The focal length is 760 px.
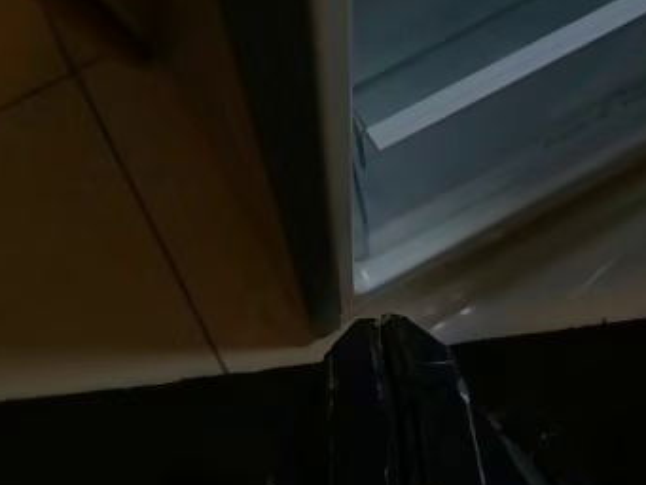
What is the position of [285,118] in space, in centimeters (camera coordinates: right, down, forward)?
(-1.1, -3.8, 23.3)

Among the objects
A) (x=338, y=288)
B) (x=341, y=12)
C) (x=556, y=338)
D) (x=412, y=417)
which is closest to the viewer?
(x=412, y=417)

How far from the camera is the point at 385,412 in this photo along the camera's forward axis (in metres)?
0.082

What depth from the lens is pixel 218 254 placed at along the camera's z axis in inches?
24.89

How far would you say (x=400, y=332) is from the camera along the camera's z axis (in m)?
0.095

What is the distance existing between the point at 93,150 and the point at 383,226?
31.1 centimetres

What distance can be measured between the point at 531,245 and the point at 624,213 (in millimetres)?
83

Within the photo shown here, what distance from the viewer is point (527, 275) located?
60.4 cm

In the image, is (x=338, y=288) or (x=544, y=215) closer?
(x=338, y=288)

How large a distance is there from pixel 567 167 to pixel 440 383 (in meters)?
0.495

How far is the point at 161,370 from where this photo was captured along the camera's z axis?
1.992 feet

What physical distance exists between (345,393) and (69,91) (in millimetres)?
678

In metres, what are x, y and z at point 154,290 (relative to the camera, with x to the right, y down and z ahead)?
(-0.140, 0.041, 0.628)

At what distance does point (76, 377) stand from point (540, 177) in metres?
0.396

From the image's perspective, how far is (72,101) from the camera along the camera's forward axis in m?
0.698

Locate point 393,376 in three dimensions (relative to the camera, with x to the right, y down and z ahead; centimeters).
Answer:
(0.8, 1.6, 8.8)

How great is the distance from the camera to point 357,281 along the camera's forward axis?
523 millimetres

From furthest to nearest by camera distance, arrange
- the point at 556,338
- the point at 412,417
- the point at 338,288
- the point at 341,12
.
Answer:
1. the point at 556,338
2. the point at 338,288
3. the point at 341,12
4. the point at 412,417

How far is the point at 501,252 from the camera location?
0.611 metres

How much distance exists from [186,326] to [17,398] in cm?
14.9

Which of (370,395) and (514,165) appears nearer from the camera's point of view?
(370,395)

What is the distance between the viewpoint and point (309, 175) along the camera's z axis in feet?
0.909

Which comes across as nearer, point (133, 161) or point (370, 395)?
point (370, 395)
